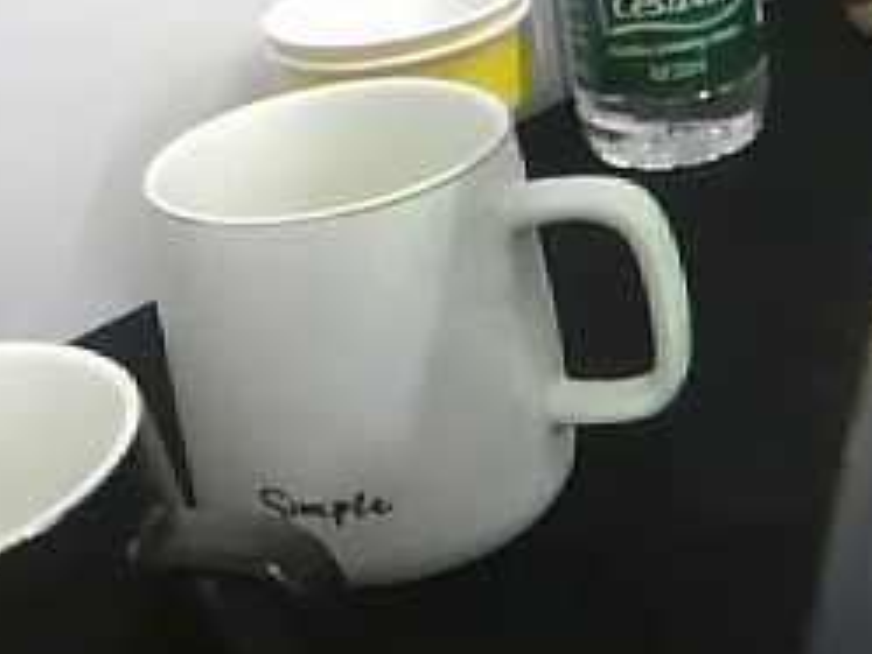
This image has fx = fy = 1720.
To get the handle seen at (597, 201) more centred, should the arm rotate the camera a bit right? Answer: Yes.
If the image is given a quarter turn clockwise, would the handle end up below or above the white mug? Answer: Below.
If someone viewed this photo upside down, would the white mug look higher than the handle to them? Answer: Yes.
